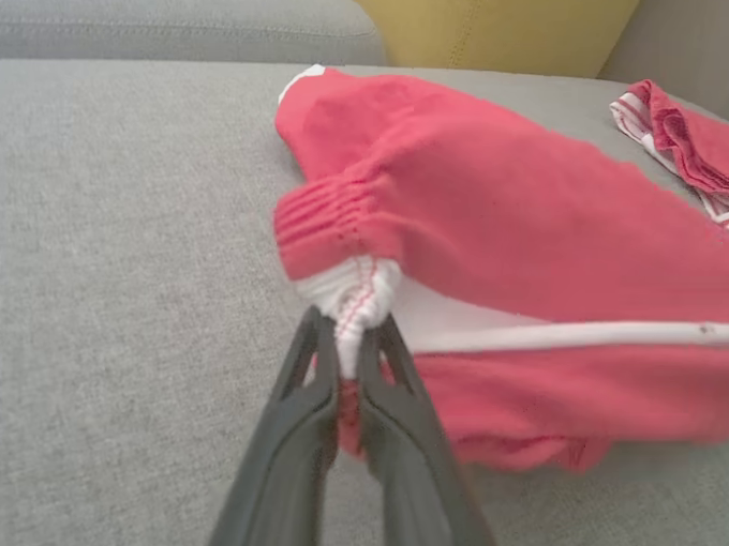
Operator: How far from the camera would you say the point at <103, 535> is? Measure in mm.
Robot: Around 129mm
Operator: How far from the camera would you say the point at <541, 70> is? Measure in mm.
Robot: Around 693mm
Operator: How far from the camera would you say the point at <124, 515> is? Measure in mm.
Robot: Around 134mm
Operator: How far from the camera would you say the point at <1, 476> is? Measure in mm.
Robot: Around 131mm
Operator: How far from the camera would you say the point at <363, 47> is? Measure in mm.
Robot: Around 618mm
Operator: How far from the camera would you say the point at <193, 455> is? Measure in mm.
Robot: Around 149mm
